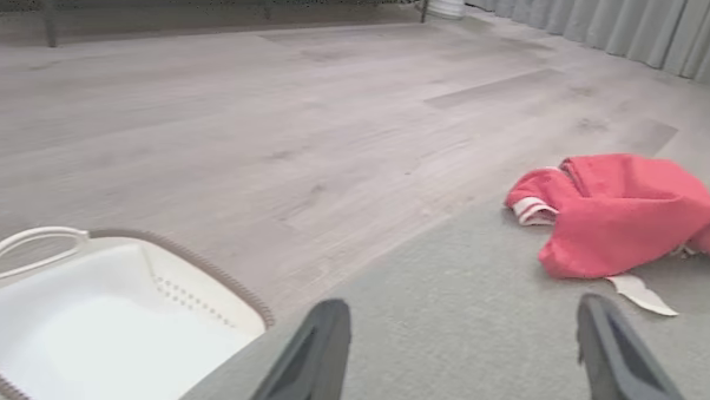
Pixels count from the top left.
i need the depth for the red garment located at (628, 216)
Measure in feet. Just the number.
1.2
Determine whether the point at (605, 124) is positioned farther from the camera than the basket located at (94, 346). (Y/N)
Y
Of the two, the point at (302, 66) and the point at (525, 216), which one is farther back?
point at (302, 66)
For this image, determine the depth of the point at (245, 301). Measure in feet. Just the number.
2.2
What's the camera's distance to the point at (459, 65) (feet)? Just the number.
8.4
